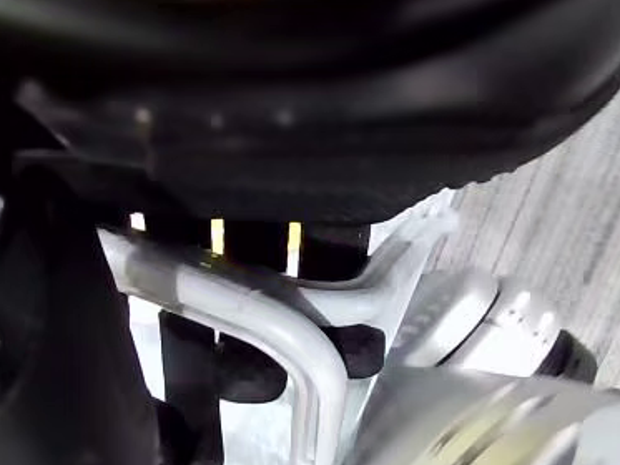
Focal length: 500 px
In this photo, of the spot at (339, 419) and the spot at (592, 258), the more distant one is the spot at (592, 258).
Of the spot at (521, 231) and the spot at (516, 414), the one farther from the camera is the spot at (521, 231).
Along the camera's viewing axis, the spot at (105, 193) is 5.9 centimeters out.
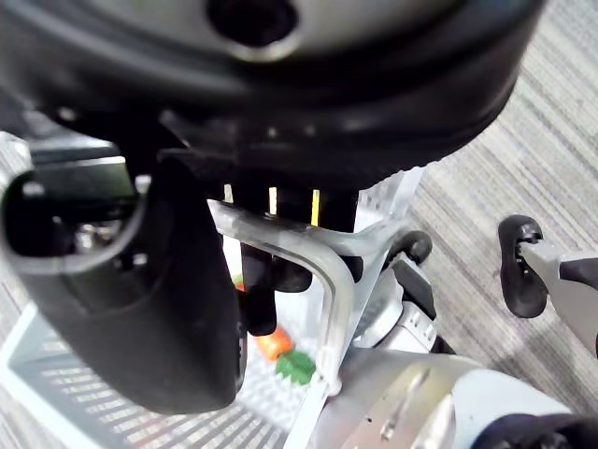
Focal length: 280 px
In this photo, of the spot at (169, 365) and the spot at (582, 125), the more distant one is the spot at (582, 125).
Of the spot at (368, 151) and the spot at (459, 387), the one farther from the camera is the spot at (459, 387).
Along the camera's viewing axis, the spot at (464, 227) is 57.7 centimeters out.
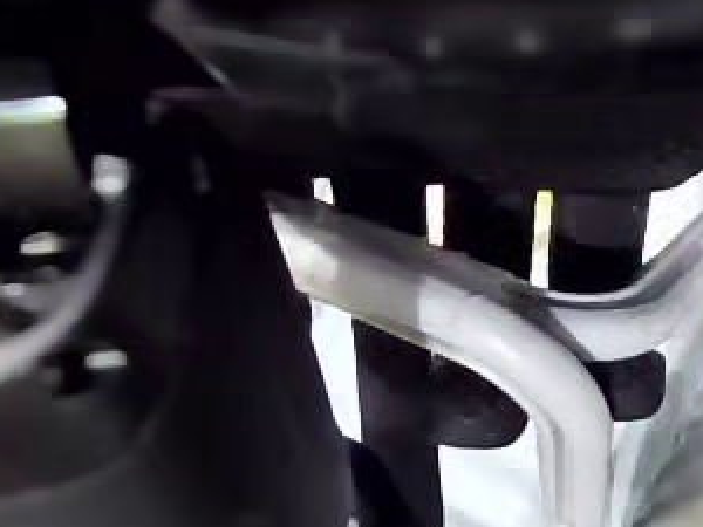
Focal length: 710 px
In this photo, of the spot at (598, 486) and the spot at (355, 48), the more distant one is the spot at (598, 486).
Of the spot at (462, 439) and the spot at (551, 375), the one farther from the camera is the spot at (462, 439).
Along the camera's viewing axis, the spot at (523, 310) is 7.6 centimeters out.
